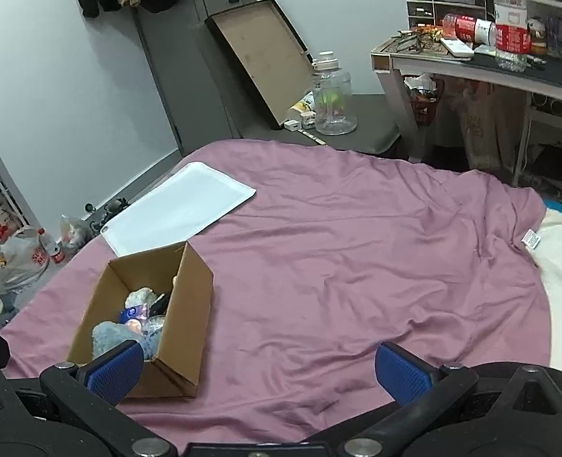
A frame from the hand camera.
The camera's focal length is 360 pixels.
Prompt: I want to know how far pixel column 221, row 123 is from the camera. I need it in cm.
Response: Roughly 170.1 cm.

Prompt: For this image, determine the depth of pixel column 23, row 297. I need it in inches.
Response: Somewhere near 52.6 in.

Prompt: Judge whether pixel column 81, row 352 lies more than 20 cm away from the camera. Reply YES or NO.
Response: YES

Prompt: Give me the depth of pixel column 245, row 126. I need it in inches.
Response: About 41.0 in.

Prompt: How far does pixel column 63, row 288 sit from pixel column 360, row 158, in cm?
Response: About 66.8 cm apart.

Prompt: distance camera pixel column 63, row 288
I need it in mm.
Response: It's 630 mm away.

